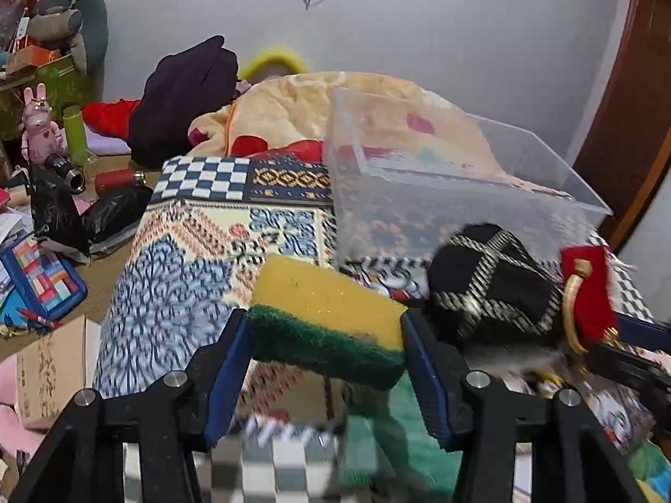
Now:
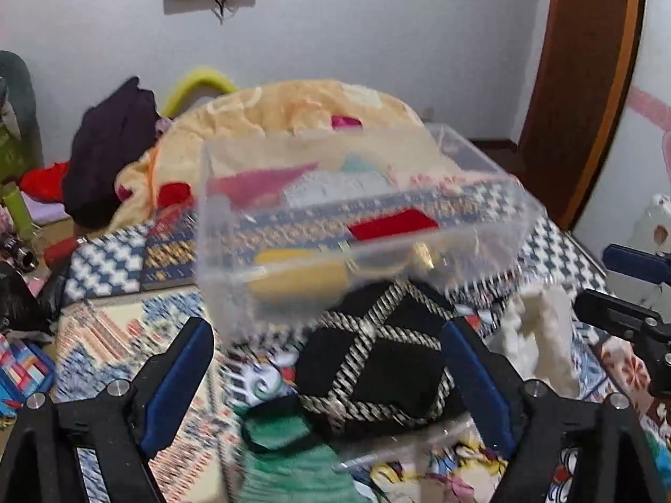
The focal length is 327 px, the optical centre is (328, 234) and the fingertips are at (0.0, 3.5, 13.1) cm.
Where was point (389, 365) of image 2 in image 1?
[510, 280]
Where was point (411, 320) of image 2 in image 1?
[519, 257]
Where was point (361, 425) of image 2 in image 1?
[491, 325]
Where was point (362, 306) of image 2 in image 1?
[482, 237]
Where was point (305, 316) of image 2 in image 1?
[411, 253]
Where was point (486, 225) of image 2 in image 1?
[554, 223]
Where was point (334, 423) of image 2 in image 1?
[469, 321]
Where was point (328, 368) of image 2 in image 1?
[462, 274]
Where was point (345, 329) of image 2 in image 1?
[473, 248]
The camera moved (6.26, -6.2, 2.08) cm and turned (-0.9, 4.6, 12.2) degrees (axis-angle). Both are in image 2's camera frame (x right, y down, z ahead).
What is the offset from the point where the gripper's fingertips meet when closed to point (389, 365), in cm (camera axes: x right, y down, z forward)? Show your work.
Match in image 1: (510, 280)
Lens distortion: too large to triangulate
Depth by eye: about 14.9 cm
Right of the camera: about 3.0 cm
Down from the camera: about 6.5 cm
From the fingertips = (right, down, depth) - fingertips = (3.0, 6.5, 14.9) - (0.0, 3.5, 13.1) = (3.0, 3.0, 1.8) cm
Between the fingers? no
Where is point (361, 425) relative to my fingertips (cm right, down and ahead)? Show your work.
Match in image 1: (491, 325)
Lens distortion: too large to triangulate
Depth by eye: about 13.1 cm
Right of the camera: about 1.5 cm
Down from the camera: about 8.8 cm
From the fingertips = (right, down, depth) - fingertips = (1.5, 8.8, 13.1) - (0.0, 3.5, 13.1) = (1.5, 5.3, 0.0) cm
Between the fingers? no
